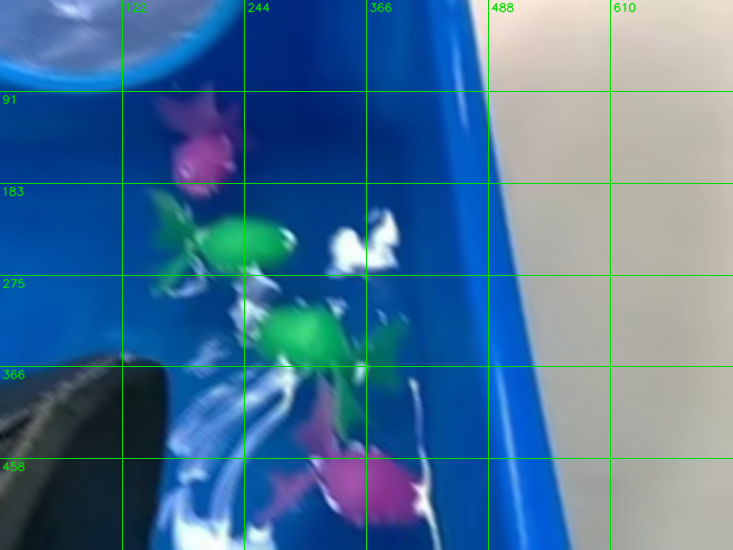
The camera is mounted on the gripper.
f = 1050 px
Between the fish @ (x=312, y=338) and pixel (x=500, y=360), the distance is 65 mm.
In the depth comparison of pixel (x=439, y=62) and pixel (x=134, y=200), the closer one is pixel (x=439, y=62).
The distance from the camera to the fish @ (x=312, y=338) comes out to 247 mm.
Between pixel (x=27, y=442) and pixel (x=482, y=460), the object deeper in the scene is pixel (x=482, y=460).
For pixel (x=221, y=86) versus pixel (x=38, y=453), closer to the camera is pixel (x=38, y=453).
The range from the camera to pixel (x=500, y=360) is 193 mm.
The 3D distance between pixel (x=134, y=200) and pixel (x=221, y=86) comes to 37 mm.
